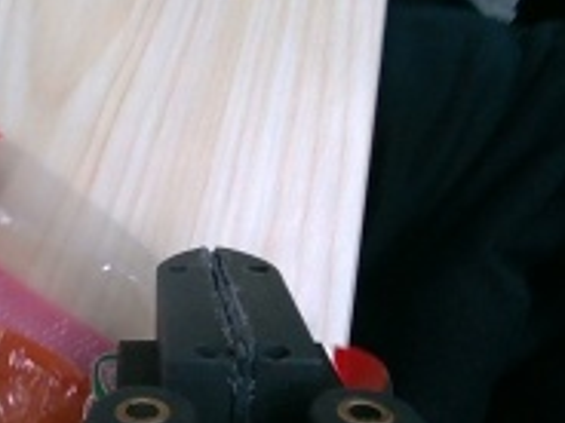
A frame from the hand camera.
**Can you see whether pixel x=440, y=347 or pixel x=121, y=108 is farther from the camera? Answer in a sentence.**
As for pixel x=440, y=347 and pixel x=121, y=108, the farther away is pixel x=440, y=347.

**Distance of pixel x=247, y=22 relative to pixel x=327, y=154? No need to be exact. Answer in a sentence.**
A string stretched from pixel x=327, y=154 to pixel x=247, y=22 would measure 4 centimetres.

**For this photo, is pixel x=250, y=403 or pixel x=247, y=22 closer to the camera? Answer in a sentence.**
Out of pixel x=250, y=403 and pixel x=247, y=22, closest to the camera is pixel x=250, y=403.

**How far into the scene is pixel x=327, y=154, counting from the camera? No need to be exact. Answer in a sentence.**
In this image, the depth of pixel x=327, y=154 is roughly 15 centimetres.

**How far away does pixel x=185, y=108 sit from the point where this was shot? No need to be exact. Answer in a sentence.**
Looking through the camera, pixel x=185, y=108 is about 14 centimetres away.

